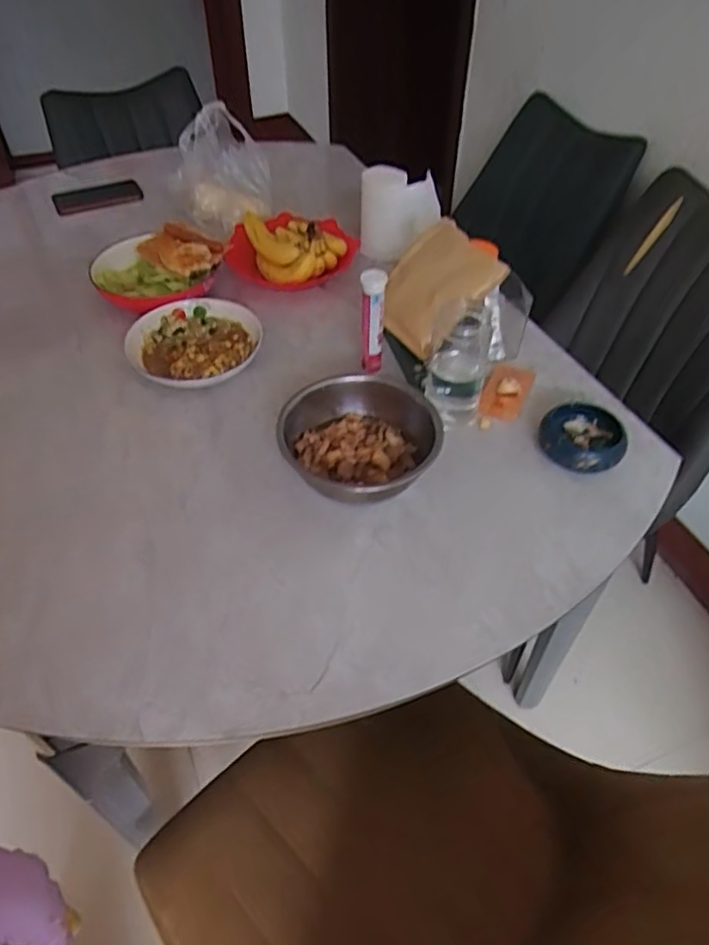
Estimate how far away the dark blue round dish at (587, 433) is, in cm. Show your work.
Opposite edges: (537, 437), (627, 437)
Real size ≈ 11.1 cm
Size in the image = 627 - 537 = 90 px
Focal length ≈ 620 px
Distance = focal length × real size / size in the image = 620 × 11.1 / 90 = 76.5 cm
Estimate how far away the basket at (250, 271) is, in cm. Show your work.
Opposite edges: (227, 243), (353, 261)
Real size ≈ 21.1 cm
Size in the image = √((353 - 227)² + (261 - 243)²) = 127 px
Distance = focal length × real size / size in the image = 620 × 21.1 / 127 = 103.0 cm
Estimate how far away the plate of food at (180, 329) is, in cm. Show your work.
Opposite edges: (124, 353), (263, 333)
Real size ≈ 20.0 cm
Size in the image = √((263 - 124)² + (353 - 333)²) = 140 px
Distance = focal length × real size / size in the image = 620 × 20.0 / 140 = 88.6 cm
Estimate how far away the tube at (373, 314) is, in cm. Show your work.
Opposite edges: (373, 268), (373, 373)
Real size ≈ 14.0 cm
Size in the image = 373 - 268 = 105 px
Distance = focal length × real size / size in the image = 620 × 14.0 / 105 = 82.7 cm
